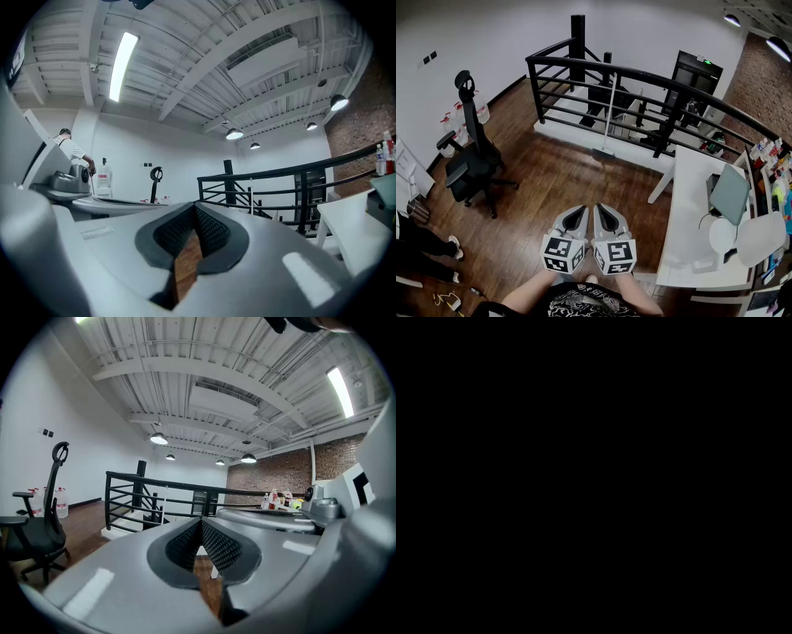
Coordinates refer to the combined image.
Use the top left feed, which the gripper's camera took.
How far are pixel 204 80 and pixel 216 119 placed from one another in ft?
5.412

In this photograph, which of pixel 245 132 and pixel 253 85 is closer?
pixel 253 85

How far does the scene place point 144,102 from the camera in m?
2.153

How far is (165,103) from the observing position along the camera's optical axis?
7.339 ft

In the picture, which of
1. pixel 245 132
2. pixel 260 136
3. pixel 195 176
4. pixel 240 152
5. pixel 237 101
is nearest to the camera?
pixel 237 101

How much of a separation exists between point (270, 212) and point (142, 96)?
306.21 inches

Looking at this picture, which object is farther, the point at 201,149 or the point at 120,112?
the point at 201,149

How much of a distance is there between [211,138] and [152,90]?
116.76 inches

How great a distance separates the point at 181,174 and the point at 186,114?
2.002 m

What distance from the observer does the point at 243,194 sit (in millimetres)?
1020

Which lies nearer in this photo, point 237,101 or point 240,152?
point 237,101

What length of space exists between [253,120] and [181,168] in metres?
3.663

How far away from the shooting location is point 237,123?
12.730ft

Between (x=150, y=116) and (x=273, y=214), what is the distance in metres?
7.589

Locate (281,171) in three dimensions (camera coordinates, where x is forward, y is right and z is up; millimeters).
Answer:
(713, 825, -141)

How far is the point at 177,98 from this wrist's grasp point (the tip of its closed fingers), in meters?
2.266

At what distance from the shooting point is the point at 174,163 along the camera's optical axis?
2.783 meters

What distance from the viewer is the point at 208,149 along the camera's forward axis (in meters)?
3.895

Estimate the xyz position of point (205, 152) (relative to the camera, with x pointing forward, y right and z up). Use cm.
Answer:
(373.8, 37.0, 13.7)

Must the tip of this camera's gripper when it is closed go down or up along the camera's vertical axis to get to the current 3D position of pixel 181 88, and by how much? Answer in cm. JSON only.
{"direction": "up", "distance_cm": 151.2}

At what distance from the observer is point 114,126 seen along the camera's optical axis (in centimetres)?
184.9

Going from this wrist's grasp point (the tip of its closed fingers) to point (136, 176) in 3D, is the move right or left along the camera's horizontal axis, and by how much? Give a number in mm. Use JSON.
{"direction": "left", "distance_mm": 1479}

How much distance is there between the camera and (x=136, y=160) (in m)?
2.141

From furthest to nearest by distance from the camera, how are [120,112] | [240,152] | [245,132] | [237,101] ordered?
1. [240,152]
2. [245,132]
3. [237,101]
4. [120,112]

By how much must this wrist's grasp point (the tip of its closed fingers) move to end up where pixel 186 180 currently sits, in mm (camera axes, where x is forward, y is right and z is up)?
(2826, -334, -715)

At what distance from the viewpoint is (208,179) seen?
4.686 feet

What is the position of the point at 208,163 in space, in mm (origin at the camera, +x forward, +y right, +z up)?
(3757, 498, -266)
